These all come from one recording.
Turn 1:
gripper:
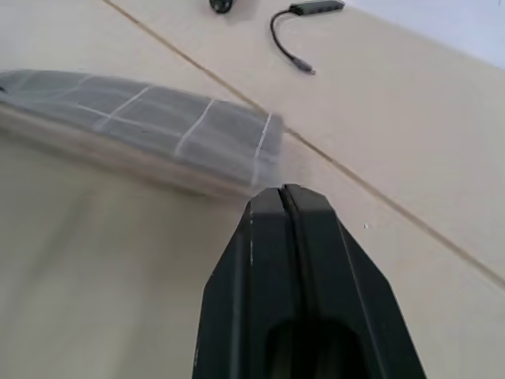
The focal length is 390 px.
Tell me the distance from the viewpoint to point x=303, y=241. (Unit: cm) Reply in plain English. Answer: Around 6.7 centimeters.
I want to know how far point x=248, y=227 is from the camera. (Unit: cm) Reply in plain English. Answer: It's roughly 6.9 centimeters from the lens.
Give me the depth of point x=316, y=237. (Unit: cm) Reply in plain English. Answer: About 6.7 centimeters.
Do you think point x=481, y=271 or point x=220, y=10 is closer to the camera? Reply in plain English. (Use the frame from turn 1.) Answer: Going with point x=481, y=271.
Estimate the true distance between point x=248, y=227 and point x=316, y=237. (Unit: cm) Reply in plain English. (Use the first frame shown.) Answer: About 1.2 centimeters.
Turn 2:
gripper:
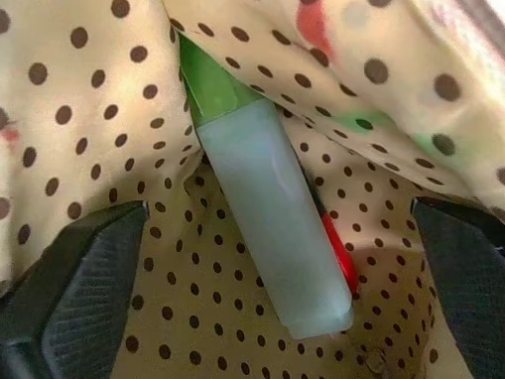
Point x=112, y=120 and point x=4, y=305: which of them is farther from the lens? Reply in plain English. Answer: Point x=112, y=120 is the more distant one.
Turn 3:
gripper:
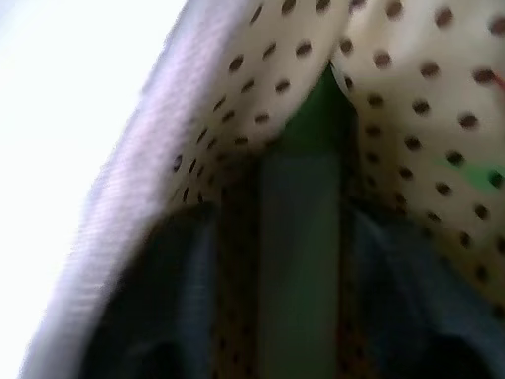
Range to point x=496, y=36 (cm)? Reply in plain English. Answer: I'd say 6.7 centimeters.
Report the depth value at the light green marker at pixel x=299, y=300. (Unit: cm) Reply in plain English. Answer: Its depth is about 10.3 centimeters.
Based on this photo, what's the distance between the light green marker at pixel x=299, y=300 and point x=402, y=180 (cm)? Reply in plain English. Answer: About 4.1 centimeters apart.
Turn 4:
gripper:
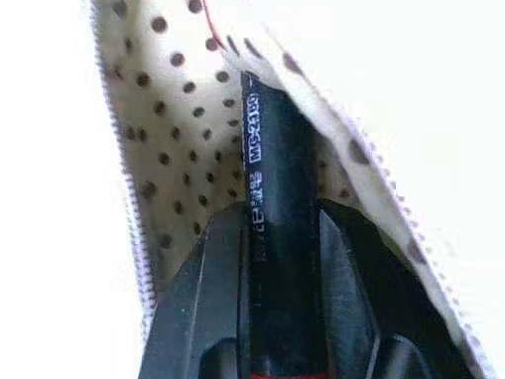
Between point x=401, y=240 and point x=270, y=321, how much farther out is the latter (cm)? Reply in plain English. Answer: It's 2.5 centimeters farther away.
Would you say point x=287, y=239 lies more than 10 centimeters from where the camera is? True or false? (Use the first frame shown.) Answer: False.
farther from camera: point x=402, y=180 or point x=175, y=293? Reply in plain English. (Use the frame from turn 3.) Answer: Point x=402, y=180 is more distant.
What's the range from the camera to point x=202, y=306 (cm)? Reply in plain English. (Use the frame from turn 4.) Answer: The camera is 6.2 centimeters from point x=202, y=306.
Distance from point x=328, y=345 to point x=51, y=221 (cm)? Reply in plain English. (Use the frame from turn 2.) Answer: 13.3 centimeters or so.
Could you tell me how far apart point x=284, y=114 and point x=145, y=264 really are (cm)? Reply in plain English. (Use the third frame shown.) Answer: That's roughly 5.3 centimeters.
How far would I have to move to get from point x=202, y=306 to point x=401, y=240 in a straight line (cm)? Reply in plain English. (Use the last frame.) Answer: Around 3.4 centimeters.
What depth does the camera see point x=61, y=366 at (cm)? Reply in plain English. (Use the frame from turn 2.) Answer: It's 6.2 centimeters away.
